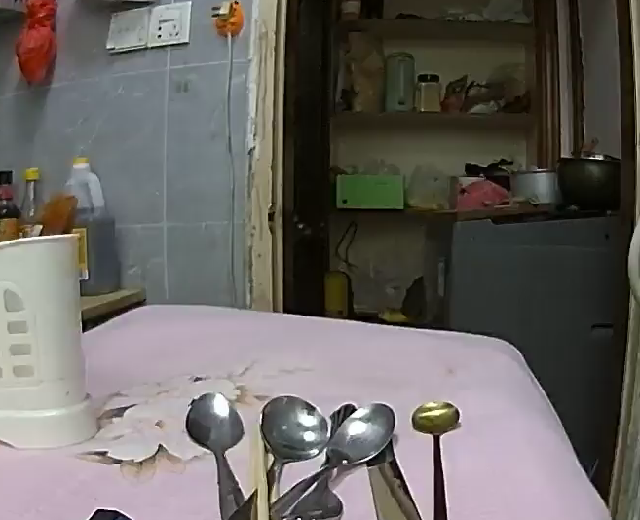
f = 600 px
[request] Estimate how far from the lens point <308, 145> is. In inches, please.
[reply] Roughly 75.4 in
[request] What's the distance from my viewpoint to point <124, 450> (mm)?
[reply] Roughly 327 mm
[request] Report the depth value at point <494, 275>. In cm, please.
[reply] Roughly 135.5 cm
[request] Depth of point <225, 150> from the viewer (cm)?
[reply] Roughly 107.1 cm
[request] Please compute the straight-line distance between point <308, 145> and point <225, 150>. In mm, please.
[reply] Roughly 871 mm
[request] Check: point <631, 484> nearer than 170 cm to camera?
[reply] Yes
